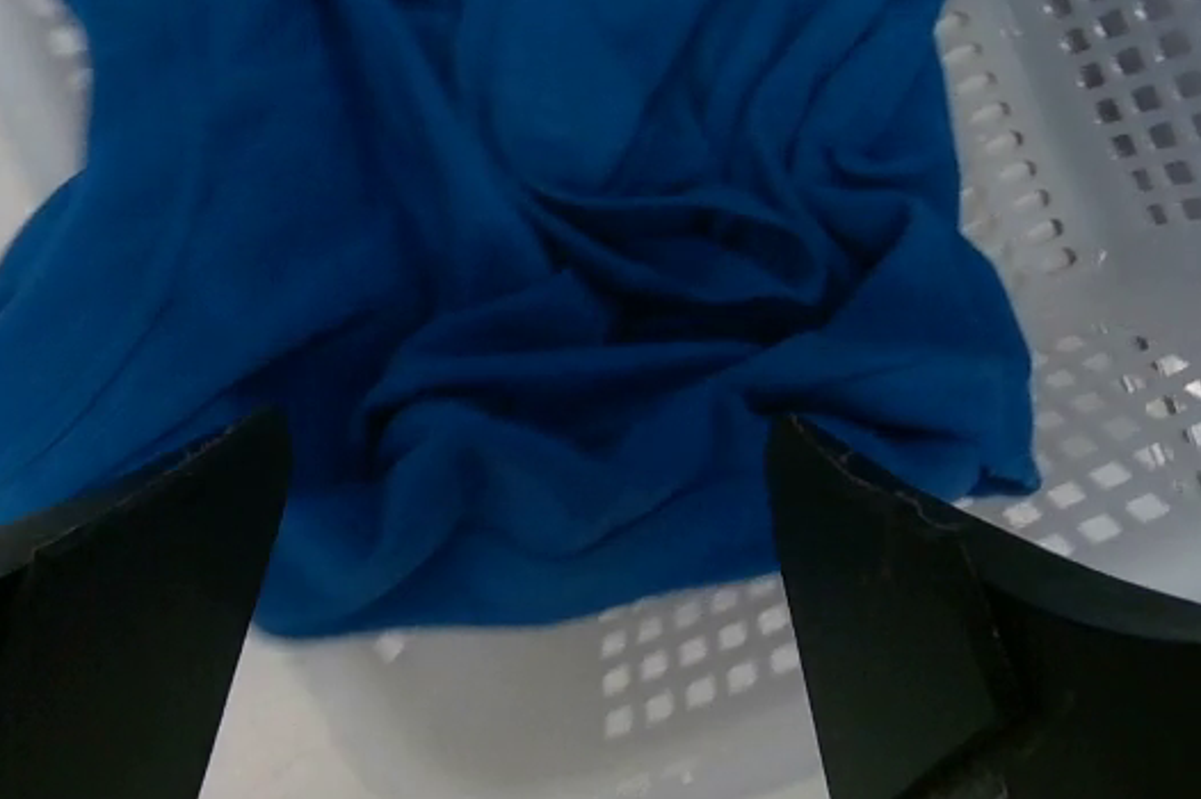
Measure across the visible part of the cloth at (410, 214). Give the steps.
Real size: about 23.6 cm
Opposite edges: (6, 258), (952, 156)
Size in the image = sqrt((952 - 6)^2 + (258 - 156)^2) = 951 px
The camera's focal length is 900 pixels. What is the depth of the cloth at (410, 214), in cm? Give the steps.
Distance = focal length * real size / size in the image = 900 * 23.6 / 951 = 22.3 cm
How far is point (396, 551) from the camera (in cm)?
18.1
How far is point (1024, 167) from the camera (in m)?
0.263
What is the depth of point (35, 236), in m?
0.184
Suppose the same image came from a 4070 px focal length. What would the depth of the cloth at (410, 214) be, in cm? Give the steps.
Distance = focal length * real size / size in the image = 4070 * 23.6 / 951 = 101.0 cm
